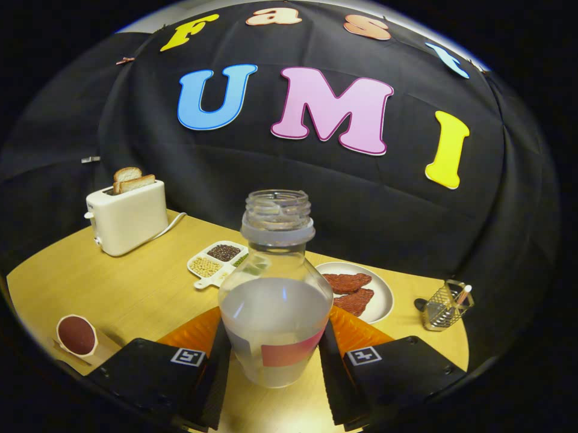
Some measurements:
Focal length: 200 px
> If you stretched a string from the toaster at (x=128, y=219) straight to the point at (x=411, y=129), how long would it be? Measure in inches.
31.4 inches.
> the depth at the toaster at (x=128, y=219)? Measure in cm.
34.4 centimetres.
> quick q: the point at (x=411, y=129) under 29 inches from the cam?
Yep.
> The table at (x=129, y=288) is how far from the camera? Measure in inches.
10.3 inches.
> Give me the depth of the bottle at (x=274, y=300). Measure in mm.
82 millimetres.
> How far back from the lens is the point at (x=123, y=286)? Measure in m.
0.264 metres.
